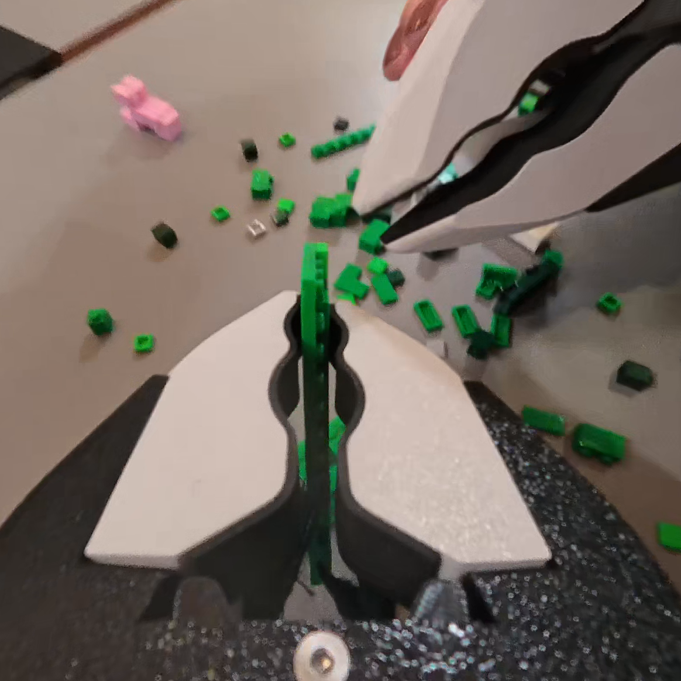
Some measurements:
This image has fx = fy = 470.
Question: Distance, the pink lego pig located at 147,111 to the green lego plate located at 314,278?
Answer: 10 inches

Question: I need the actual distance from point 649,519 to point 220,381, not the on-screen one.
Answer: 7 inches

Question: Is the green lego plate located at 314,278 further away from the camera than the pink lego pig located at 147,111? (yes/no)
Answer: No

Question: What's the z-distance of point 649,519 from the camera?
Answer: 7 inches

